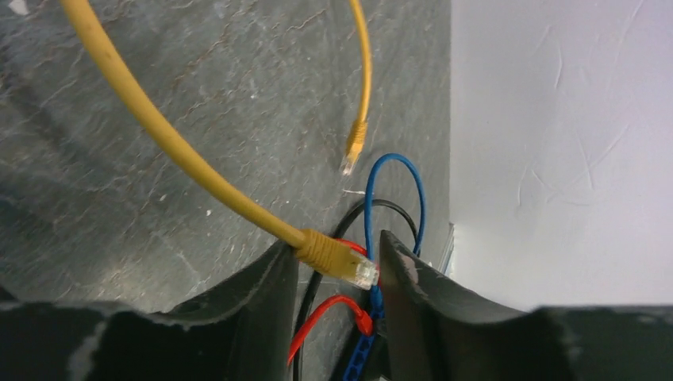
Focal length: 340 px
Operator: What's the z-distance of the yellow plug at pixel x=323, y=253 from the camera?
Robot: 13 centimetres.
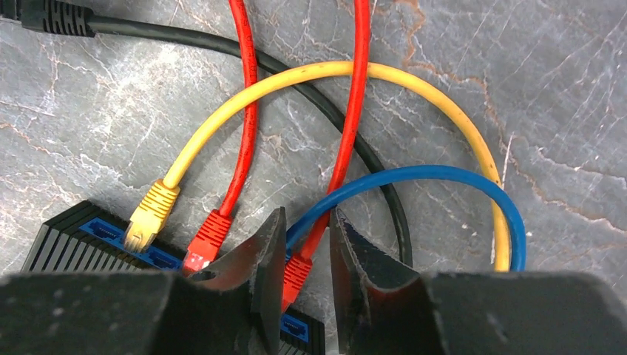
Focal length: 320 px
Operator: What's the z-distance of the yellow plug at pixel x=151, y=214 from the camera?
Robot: 14 centimetres.
